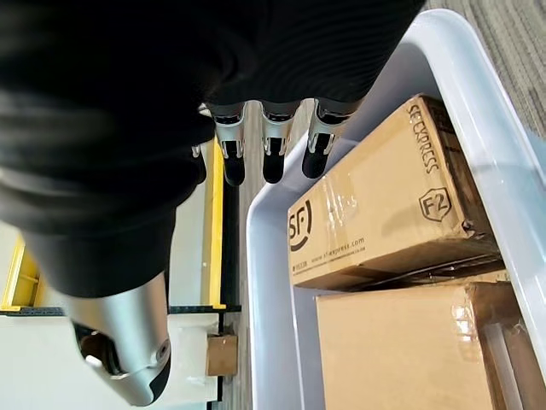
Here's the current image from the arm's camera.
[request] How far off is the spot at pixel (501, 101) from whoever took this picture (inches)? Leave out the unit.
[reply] 5.6
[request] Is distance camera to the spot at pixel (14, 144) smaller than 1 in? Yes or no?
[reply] No
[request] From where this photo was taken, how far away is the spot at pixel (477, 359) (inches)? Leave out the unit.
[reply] 7.5
